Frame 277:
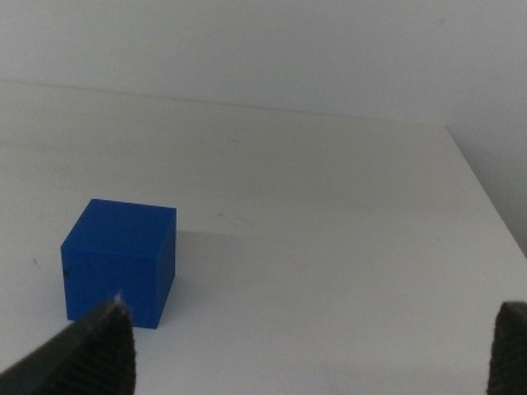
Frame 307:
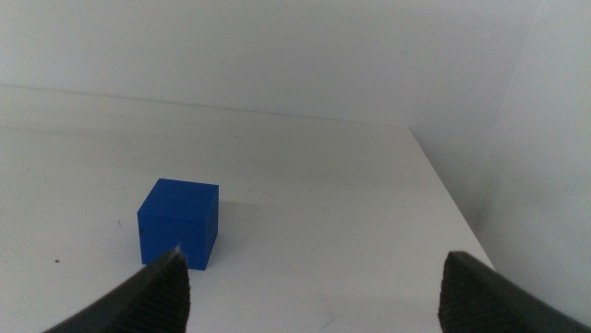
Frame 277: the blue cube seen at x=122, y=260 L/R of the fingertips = left
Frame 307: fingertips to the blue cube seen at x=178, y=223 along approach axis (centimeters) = 18.0
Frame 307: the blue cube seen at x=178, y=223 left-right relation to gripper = left
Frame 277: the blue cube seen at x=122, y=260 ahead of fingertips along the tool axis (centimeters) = 18.1
